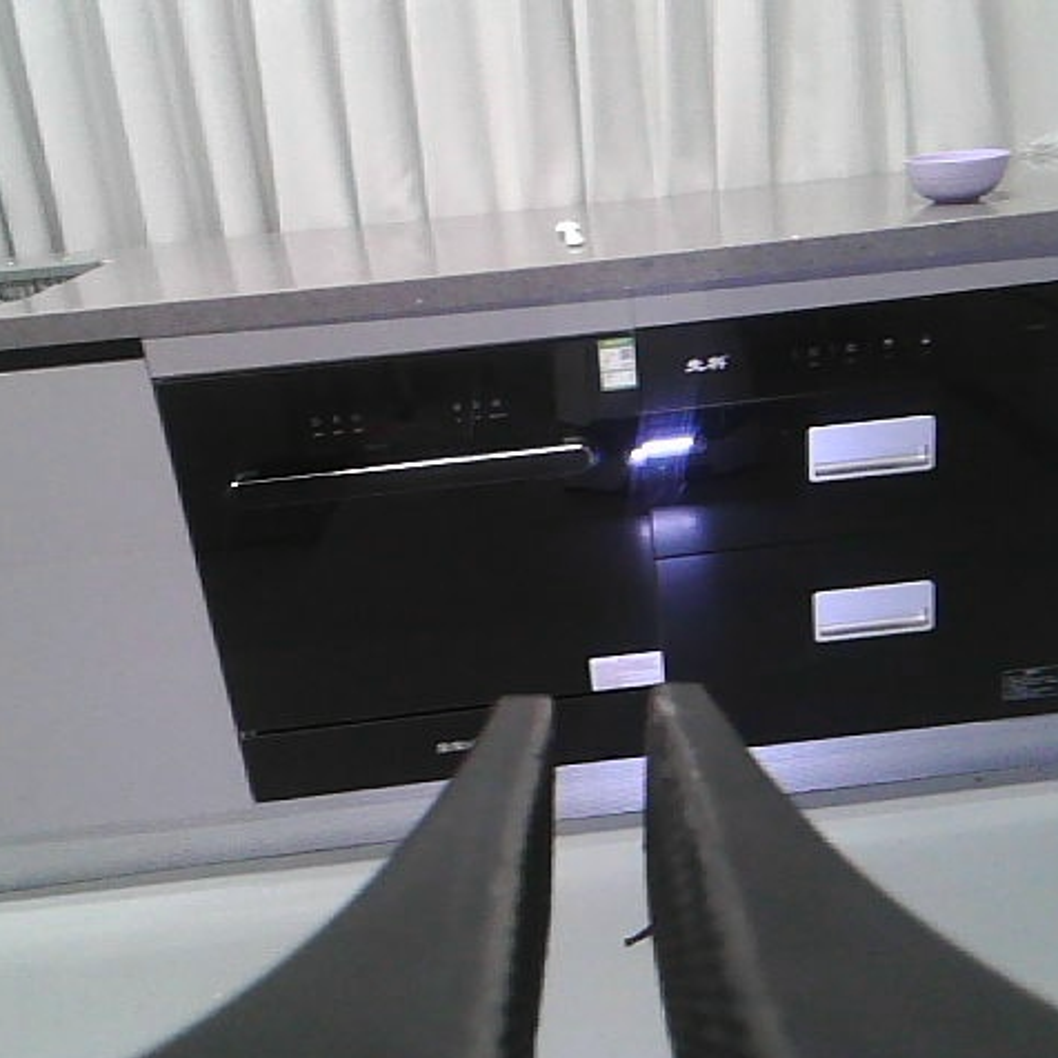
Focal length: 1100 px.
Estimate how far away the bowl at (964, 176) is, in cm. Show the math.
True size ≈ 11.1 cm
Edges: (910, 176), (1001, 176)
Apparent size = 1001 − 910 = 91 px
Depth = focal length × true size ÷ apparent size = 1100 × 11.1 ÷ 91 = 134.2 cm
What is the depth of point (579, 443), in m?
1.38
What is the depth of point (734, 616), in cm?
150.6
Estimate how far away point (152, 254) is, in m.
1.76
